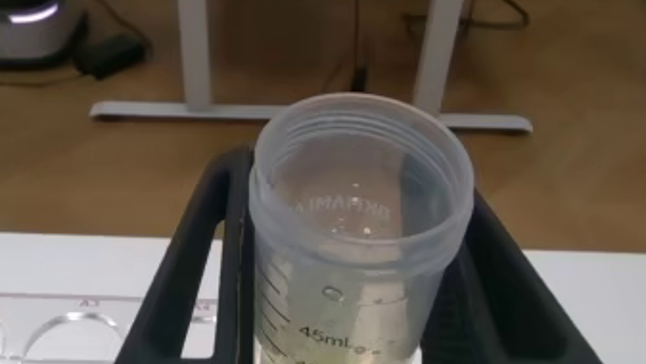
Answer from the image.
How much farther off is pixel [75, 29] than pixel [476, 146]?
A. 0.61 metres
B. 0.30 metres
B

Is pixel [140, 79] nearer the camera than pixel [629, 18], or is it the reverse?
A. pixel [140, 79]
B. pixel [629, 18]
A

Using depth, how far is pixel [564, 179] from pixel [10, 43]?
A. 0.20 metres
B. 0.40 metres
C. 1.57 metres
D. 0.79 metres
C

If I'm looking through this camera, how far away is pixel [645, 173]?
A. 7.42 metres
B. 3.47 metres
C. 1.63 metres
C

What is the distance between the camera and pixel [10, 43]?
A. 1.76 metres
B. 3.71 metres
A

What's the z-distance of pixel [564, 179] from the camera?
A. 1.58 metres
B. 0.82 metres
A

